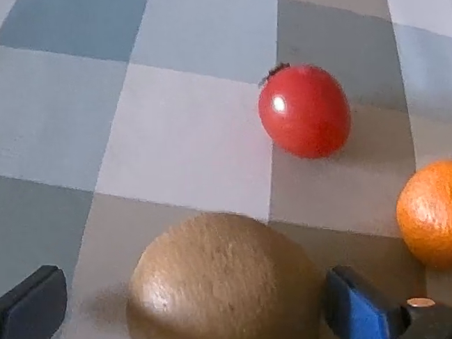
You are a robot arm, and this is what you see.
[request] If the red tomato at <305, 111> slides left in the image, does the sideways gap between it and the brown kiwi get smaller?
[1] yes [2] no
[reply] [1]
[request] Suppose a cable pulls the brown kiwi and the red tomato at <305, 111> toward the lens at the same speed. Does the red tomato at <305, 111> arrive first?
[1] yes [2] no
[reply] [2]
[request] Someone behind the camera is looking at the red tomato at <305, 111>. Which way should they turn their head to see the brown kiwi, right or left?
[1] left [2] right
[reply] [1]
[request] Cropping away the lower part of the picture bit by bit, which of the brown kiwi or the red tomato at <305, 111> is the last to remain?
[1] the red tomato [2] the brown kiwi
[reply] [1]
[request] If the robot must leave behind whichever item appears nearer the top of the photo, which of the orange at <448, 214> or the brown kiwi does it take?
[1] the brown kiwi [2] the orange
[reply] [1]
[request] After a vertical flip of this frame, where would the orange at <448, 214> appear: right or left?
[1] right [2] left
[reply] [1]
